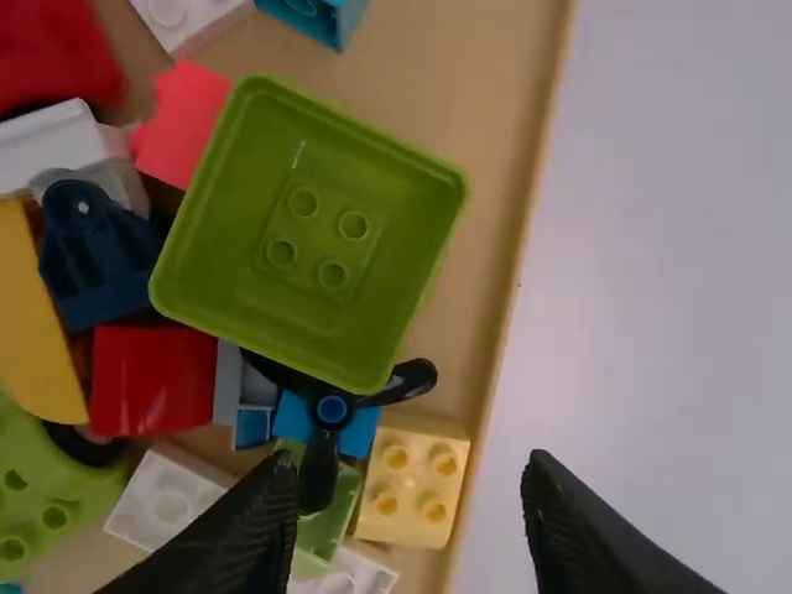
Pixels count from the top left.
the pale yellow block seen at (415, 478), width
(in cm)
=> 3.3
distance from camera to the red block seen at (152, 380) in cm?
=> 14.1
